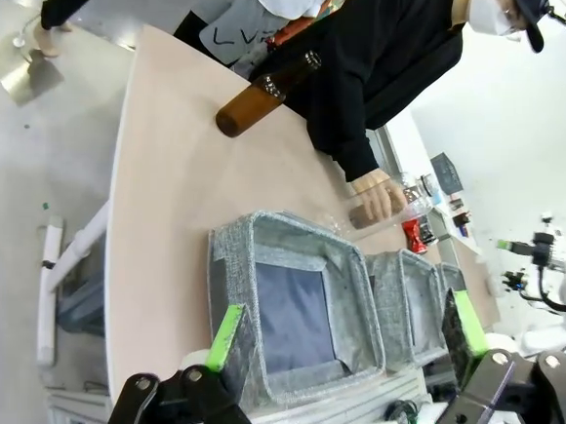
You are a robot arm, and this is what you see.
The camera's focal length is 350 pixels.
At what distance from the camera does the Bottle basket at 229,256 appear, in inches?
around 16.1 inches

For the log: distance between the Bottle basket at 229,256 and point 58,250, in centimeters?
around 89.9 centimeters

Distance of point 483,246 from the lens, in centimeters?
around 300.1 centimeters

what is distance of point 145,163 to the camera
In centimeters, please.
around 42.3 centimeters

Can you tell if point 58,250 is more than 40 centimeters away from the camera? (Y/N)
Y

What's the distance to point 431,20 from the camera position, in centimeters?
around 71.4 centimeters

